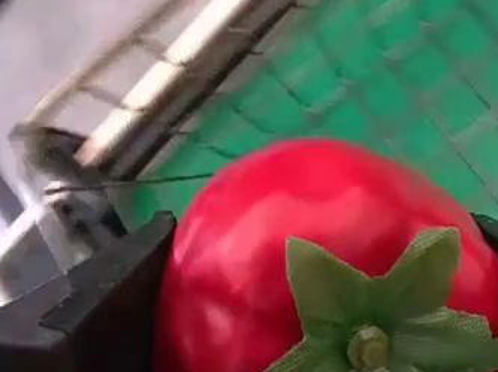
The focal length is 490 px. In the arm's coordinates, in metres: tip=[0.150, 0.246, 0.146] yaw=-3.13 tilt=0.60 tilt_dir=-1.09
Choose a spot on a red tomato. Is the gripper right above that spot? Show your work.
Red tomato: pixel (329, 280)
Where the gripper would land: (324, 233)
Offset right in the picture ≈ 0.009 m
Offset up in the picture ≈ -0.007 m
Picture right, in the arm's axes = (cos(yaw), sin(yaw)) = (cos(-3.13), sin(-3.13)) = (-1.000, -0.012)
Picture up, in the arm's axes = (-sin(yaw), cos(yaw)) = (0.012, -1.000)
Move = offset right × picture right + offset up × picture up = 0.009 × (-1.000, -0.012) + (-0.007) × (0.012, -1.000) = (-0.009, 0.007) m
Goal = tip + move = (0.150, 0.246) + (-0.009, 0.007) = (0.141, 0.253) m
Distance to move = √((-0.009)² + 0.007²) = 0.011 m
Lined up (within 0.02 m)? 0.011 < 0.02, so yes
